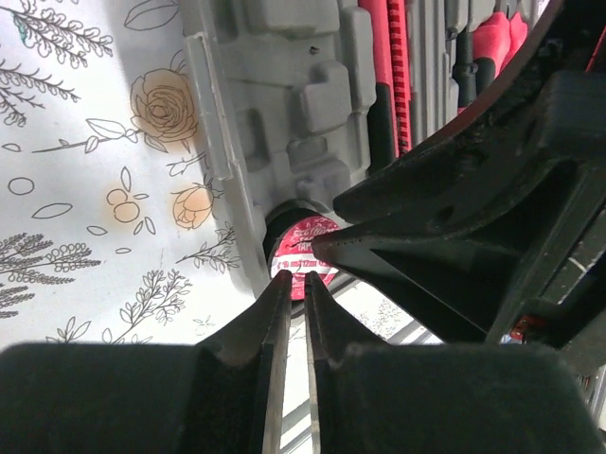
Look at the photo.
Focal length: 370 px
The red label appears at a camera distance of 7 inches.
